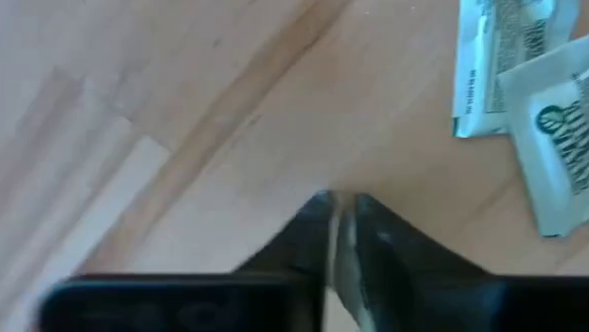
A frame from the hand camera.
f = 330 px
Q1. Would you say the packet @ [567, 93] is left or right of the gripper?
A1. right

